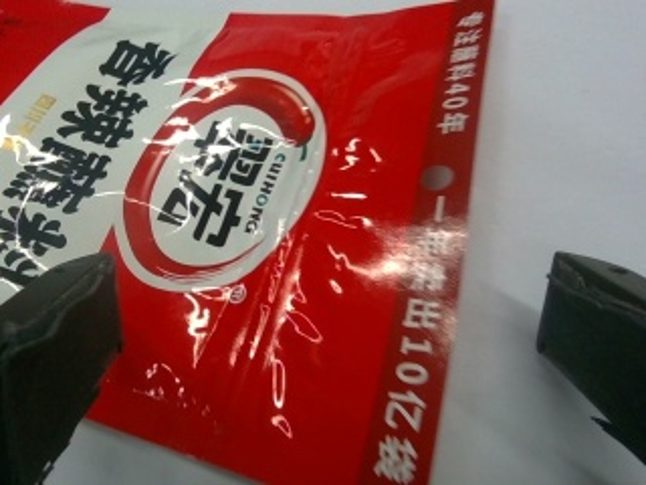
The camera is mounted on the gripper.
Prompt: What's the distance from my viewpoint to point 128,421? Roughly is fine.
Response: 11 cm

Prompt: What's the distance from my viewpoint to point 372,100? Roughly is fine.
Response: 14 cm

Prompt: What's the distance from my viewpoint to point 380,374? Roughly is fine.
Response: 10 cm

Prompt: What's the distance from my viewpoint to point 303,152? Roughly is fine.
Response: 14 cm

Prompt: What's the distance from my viewpoint to point 390,366? Roughly is fine.
Response: 10 cm

Prompt: What's the distance from my viewpoint to point 596,360? Roughly is fine.
Response: 8 cm

